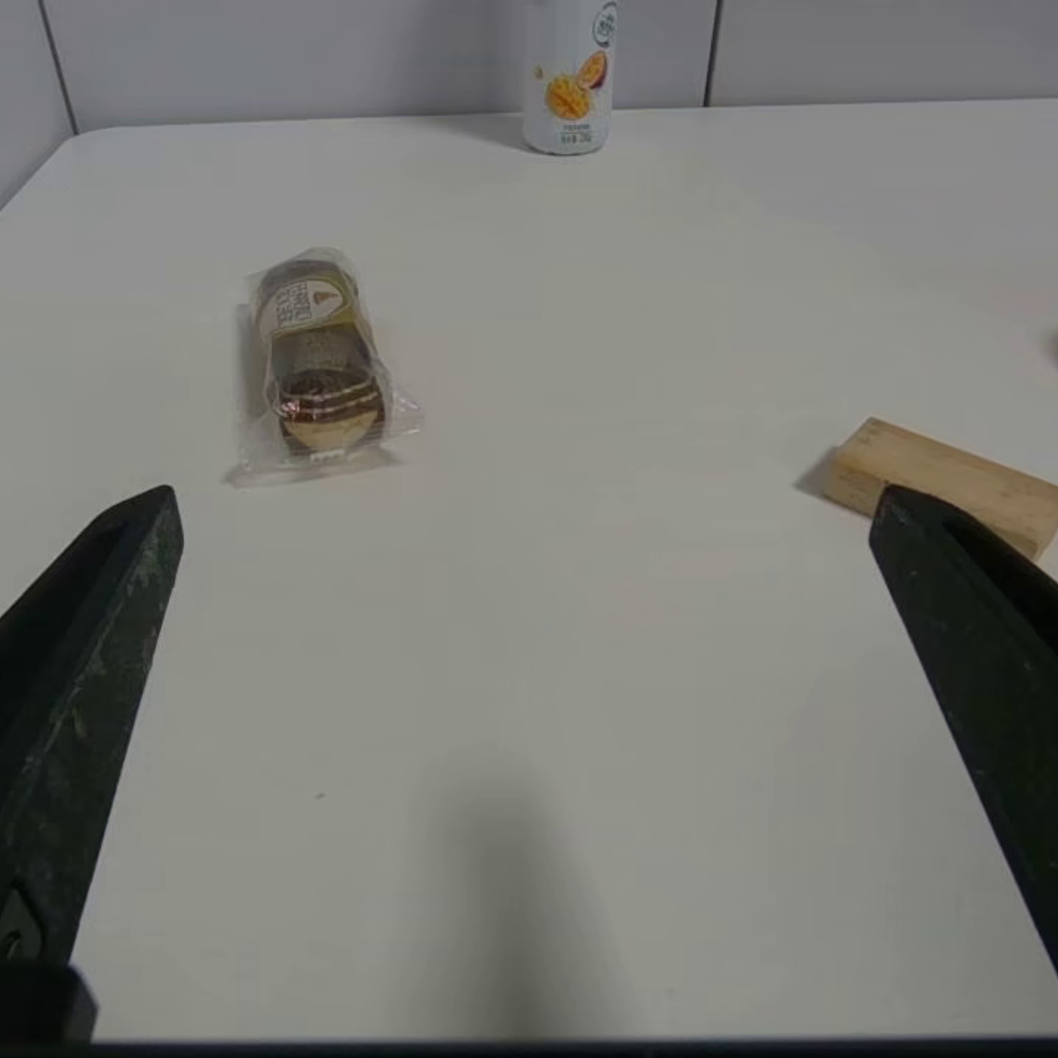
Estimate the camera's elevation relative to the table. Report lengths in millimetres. roughly 185 millimeters
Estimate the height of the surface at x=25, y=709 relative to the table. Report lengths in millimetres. roughly 120 millimeters
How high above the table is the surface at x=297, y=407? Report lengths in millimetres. roughly 23 millimeters
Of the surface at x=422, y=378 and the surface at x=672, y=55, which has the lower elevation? the surface at x=422, y=378
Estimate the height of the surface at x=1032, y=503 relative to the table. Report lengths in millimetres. roughly 15 millimeters
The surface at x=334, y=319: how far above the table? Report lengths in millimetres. roughly 34 millimeters
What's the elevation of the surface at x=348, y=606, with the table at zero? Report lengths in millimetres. roughly 0 millimeters
